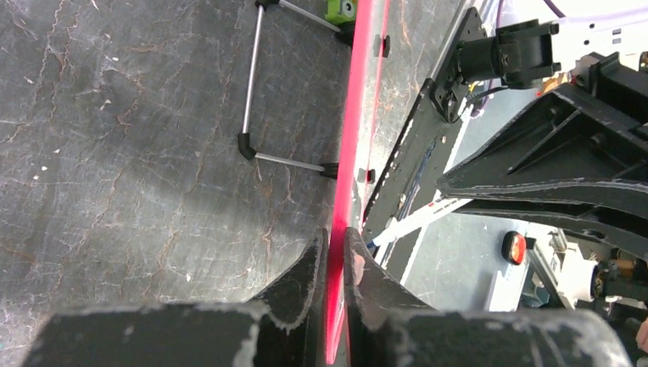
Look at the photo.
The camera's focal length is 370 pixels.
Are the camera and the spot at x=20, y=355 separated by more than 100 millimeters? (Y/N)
Y
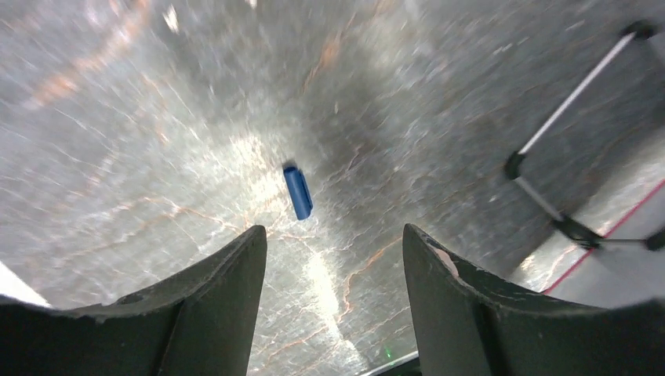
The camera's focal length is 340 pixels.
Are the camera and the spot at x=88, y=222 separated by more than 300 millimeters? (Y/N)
N
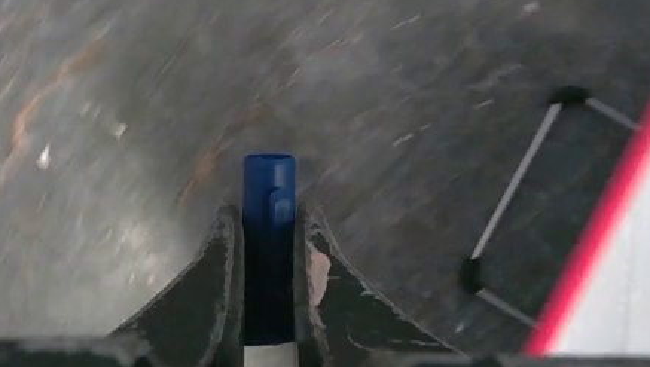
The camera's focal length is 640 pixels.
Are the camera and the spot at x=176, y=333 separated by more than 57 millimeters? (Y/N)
Y
